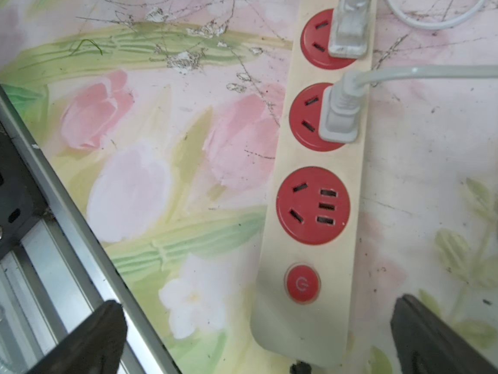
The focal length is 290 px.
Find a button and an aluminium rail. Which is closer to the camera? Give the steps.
Button: pixel (303, 284), depth ≈ 14.0 cm
Aluminium rail: pixel (69, 253), depth ≈ 20.4 cm
Compare the depths: 14.0 < 20.4
Closer to the camera: button
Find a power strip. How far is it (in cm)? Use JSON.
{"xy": [297, 324], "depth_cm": 13.7}
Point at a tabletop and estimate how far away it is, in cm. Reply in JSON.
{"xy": [159, 27], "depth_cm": 23.6}
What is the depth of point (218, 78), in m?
0.213
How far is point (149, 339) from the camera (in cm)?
17.8
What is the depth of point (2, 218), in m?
0.209
